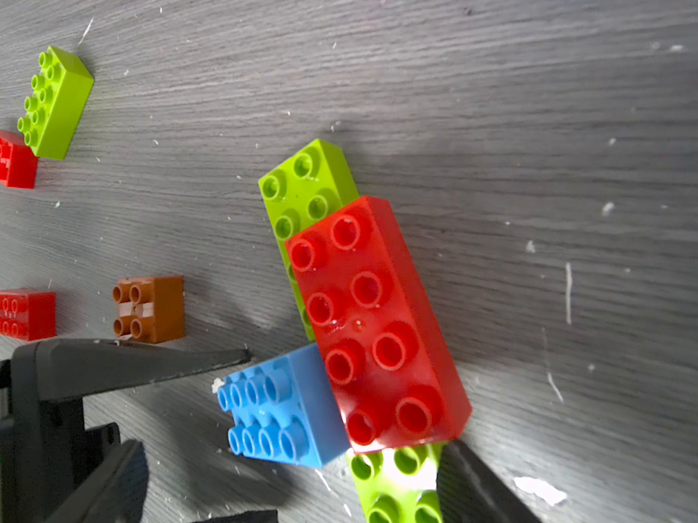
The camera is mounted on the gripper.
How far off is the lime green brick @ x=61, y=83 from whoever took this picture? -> ~10.2in
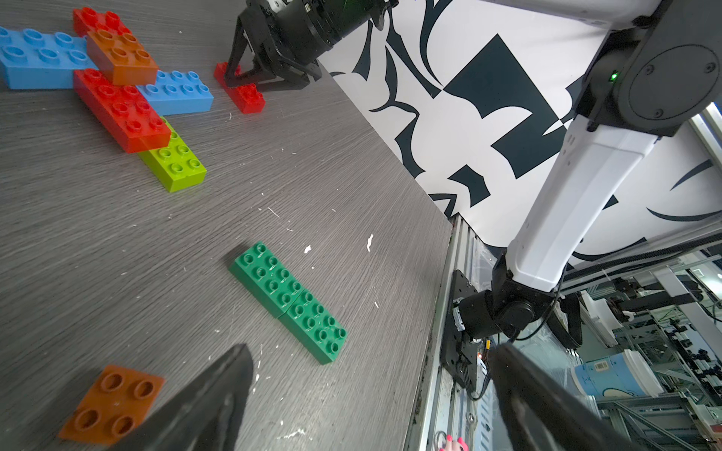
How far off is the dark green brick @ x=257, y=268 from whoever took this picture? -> ~9.1in
